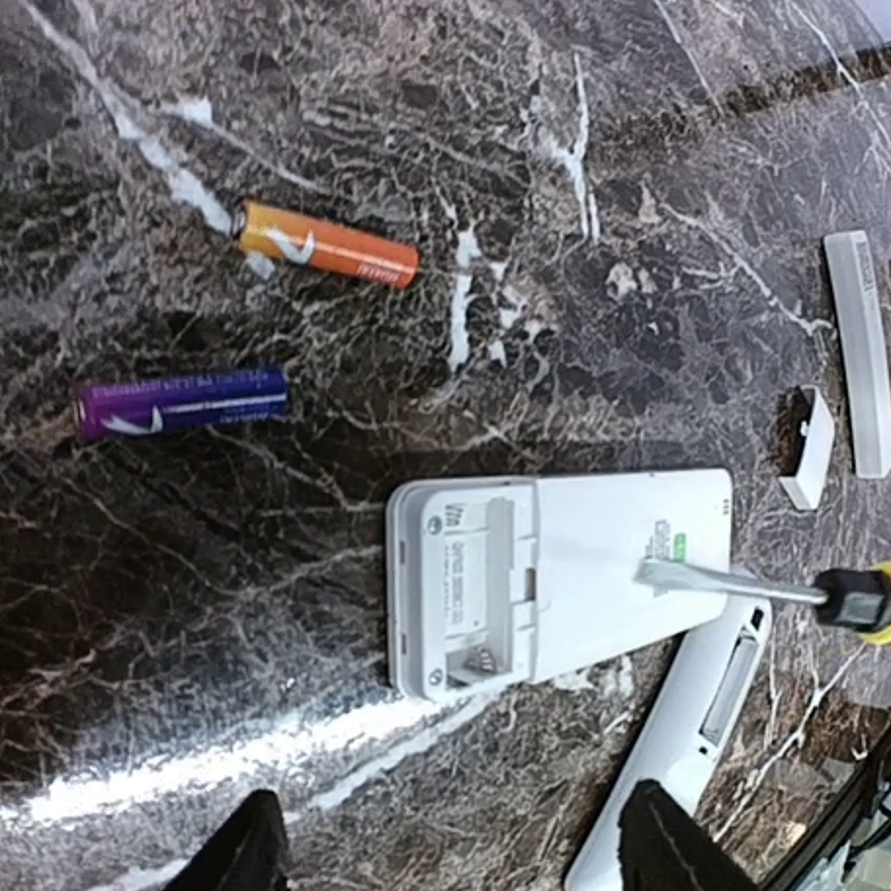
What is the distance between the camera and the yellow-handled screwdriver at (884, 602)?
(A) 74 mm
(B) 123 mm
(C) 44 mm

(B) 123 mm

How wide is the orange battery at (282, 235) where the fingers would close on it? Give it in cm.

1.0 cm

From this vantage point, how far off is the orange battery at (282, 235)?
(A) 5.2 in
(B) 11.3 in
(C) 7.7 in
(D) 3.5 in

(A) 5.2 in

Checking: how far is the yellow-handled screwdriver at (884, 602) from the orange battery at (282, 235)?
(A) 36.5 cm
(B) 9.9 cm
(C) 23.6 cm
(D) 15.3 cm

(D) 15.3 cm

